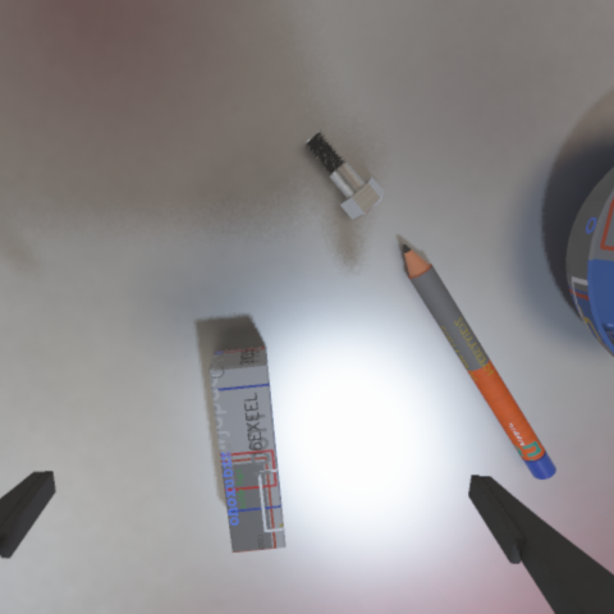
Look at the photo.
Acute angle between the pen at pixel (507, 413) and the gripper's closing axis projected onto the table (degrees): 55
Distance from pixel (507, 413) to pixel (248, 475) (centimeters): 10.1
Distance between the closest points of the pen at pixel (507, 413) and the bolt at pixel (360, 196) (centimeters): 1.9
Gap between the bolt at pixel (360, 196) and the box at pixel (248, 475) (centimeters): 5.7
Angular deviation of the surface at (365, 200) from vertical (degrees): 89
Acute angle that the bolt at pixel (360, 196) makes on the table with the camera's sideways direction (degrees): 49
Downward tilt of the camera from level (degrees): 77
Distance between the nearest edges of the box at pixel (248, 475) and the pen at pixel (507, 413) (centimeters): 5.9
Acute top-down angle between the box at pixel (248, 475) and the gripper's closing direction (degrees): 84
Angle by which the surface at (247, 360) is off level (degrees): 88
